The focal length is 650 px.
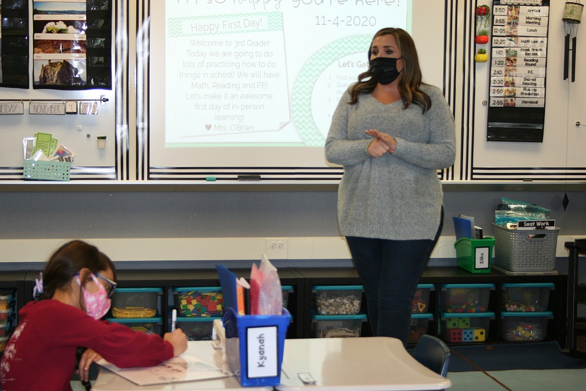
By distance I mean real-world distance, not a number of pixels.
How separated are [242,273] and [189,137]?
2.86 ft

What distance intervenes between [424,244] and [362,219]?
0.79ft

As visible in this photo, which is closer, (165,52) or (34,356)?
(34,356)

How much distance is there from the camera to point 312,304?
12.6ft

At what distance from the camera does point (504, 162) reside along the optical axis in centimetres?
415

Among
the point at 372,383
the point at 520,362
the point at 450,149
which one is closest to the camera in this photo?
the point at 372,383

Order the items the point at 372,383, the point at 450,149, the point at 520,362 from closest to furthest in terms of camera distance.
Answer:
the point at 372,383, the point at 450,149, the point at 520,362

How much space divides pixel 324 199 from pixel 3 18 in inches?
86.0

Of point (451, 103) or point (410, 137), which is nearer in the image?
point (410, 137)

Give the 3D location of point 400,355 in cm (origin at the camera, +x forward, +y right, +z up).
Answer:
(161, 27, -40)

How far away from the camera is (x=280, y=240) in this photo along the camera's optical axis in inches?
160

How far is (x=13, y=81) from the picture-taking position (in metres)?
3.69

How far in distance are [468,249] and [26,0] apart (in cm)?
300

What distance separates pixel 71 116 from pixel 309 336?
1.90 meters

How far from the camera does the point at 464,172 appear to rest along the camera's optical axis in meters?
4.13

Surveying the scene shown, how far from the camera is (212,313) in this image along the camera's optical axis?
3.68m

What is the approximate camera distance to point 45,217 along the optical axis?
3.92 m

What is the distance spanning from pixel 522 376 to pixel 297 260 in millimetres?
1498

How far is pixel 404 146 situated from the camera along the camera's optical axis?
2.31 meters

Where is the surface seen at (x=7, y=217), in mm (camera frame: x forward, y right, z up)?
(3884, -1731, -132)

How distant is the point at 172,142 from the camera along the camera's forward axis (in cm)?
385

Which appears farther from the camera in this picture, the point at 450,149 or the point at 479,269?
the point at 479,269

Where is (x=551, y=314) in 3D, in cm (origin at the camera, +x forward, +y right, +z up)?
(397, 157, -72)
